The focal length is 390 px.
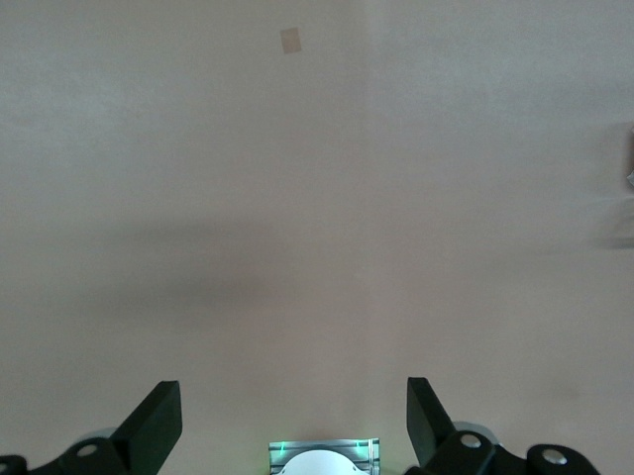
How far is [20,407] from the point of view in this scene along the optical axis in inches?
25.67

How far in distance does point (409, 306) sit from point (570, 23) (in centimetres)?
43.9

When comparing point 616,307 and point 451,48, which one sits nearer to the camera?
point 451,48

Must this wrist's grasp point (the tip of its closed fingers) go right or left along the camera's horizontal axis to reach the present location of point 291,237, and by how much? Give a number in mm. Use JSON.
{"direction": "left", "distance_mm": 32}

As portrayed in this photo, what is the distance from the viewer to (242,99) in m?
0.520

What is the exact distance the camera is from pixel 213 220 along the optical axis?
565 mm

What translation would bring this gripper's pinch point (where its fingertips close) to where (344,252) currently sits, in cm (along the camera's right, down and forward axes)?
(4.6, -4.6, 41.3)

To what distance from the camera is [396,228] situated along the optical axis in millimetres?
567

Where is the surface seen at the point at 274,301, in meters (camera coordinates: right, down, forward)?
(-0.070, 0.093, 0.598)

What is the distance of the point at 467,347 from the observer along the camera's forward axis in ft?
2.026

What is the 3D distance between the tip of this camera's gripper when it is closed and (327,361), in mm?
481

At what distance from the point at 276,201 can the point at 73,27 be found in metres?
0.347

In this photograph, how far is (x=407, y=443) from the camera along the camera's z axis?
668 mm

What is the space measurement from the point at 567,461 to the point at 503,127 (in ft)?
1.714

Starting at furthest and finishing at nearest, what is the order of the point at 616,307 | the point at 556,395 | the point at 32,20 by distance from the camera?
the point at 556,395, the point at 616,307, the point at 32,20

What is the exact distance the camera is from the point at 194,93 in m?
0.519

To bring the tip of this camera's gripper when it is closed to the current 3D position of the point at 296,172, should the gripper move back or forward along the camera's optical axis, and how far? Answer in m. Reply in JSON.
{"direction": "forward", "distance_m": 0.382}

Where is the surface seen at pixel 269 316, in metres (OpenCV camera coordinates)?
(-0.079, 0.117, 0.604)

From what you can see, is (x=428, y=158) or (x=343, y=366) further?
(x=343, y=366)

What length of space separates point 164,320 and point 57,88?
1.190 feet

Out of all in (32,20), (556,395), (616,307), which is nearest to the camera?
(32,20)

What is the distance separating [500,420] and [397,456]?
0.621ft

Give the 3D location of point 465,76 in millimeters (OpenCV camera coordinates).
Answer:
(194, -222, 511)

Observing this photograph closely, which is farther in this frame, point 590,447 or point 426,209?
point 590,447

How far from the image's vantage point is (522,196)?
1.814 ft

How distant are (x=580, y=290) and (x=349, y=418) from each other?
1.392 ft

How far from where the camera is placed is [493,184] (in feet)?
1.800
